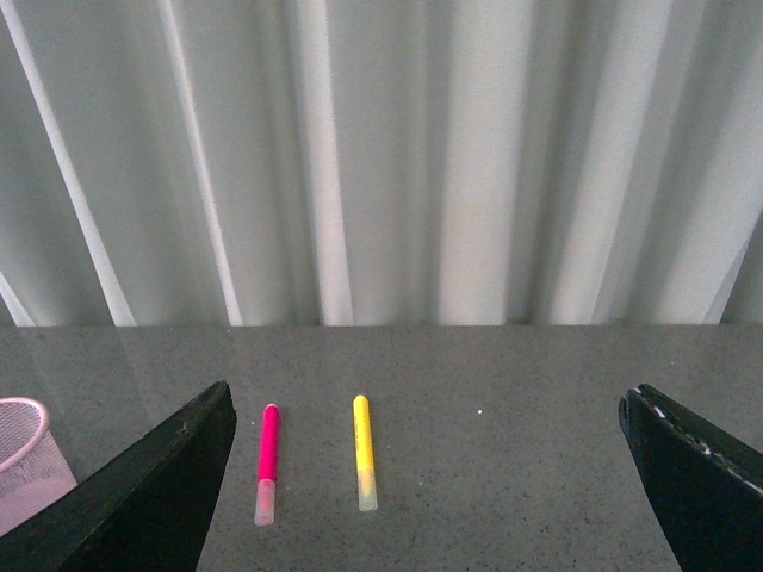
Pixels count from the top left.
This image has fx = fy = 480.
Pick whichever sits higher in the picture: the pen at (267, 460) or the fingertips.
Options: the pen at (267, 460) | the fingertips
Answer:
the fingertips
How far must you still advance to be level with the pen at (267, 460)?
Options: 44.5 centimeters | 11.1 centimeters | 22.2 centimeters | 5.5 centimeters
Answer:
22.2 centimeters
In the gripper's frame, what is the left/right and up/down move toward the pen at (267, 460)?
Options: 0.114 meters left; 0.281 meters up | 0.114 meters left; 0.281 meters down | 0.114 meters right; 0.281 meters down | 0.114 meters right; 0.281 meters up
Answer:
0.114 meters left; 0.281 meters down
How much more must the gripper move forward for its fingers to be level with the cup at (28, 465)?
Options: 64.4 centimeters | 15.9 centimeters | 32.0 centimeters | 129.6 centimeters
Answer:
15.9 centimeters
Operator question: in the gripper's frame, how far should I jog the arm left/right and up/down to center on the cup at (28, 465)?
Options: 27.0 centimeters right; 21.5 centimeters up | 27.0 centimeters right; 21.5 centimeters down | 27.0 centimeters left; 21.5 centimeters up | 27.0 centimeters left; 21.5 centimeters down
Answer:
27.0 centimeters left; 21.5 centimeters down
